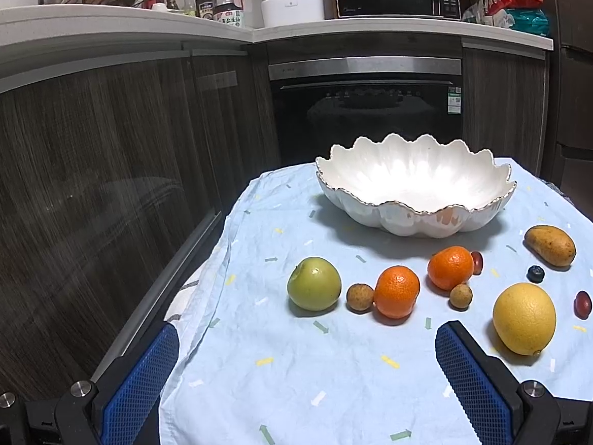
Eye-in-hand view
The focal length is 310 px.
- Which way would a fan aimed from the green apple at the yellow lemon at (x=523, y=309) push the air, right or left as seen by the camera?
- Right
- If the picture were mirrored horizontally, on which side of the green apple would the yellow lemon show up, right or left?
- Left
